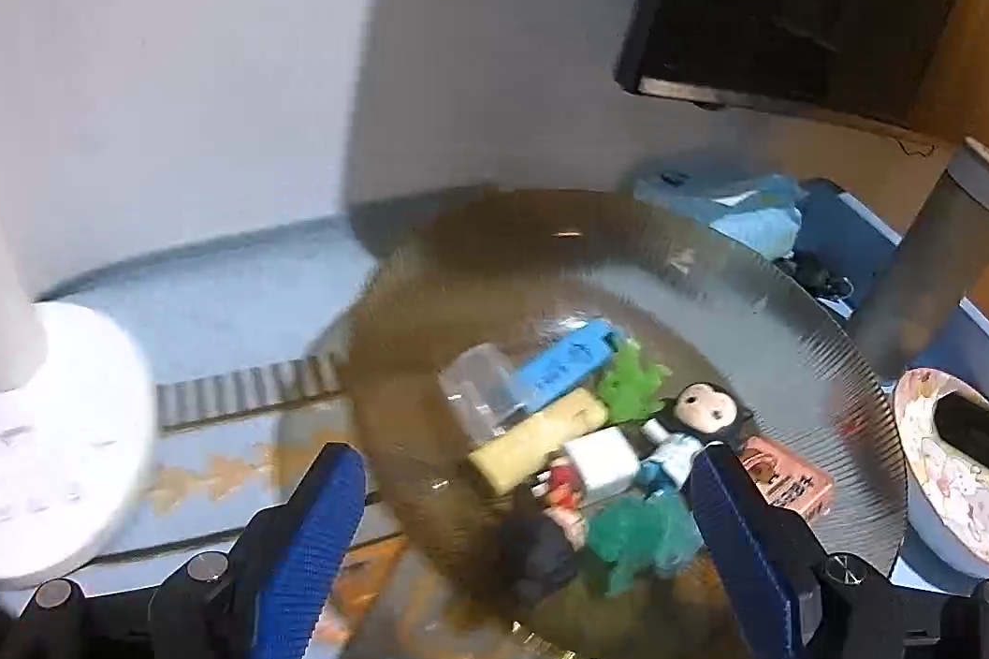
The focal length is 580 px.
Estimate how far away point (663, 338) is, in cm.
35.1
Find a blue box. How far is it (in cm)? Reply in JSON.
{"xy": [562, 371], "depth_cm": 30.2}
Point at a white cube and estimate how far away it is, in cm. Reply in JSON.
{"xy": [604, 464], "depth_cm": 24.9}
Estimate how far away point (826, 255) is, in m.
0.492
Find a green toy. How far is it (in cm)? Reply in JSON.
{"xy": [632, 385], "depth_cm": 30.5}
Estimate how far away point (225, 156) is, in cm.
27.2
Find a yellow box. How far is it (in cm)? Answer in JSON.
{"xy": [534, 441], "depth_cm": 26.3}
